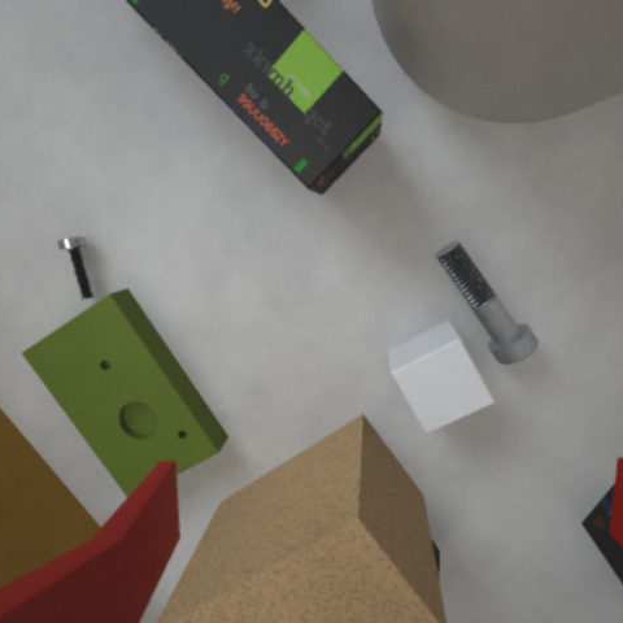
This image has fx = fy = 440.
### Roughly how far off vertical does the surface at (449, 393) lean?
90 degrees

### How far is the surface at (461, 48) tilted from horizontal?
88 degrees

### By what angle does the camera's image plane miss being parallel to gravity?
75 degrees

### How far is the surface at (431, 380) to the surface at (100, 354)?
6 inches

